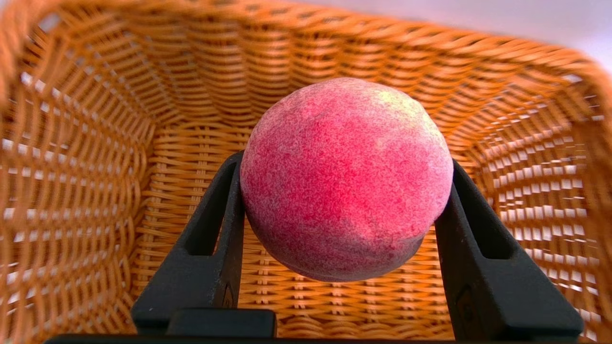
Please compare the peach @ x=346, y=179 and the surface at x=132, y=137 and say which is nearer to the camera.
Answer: The peach @ x=346, y=179
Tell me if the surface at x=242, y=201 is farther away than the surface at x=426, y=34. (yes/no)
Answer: No
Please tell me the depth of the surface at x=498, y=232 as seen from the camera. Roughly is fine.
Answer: 3 inches
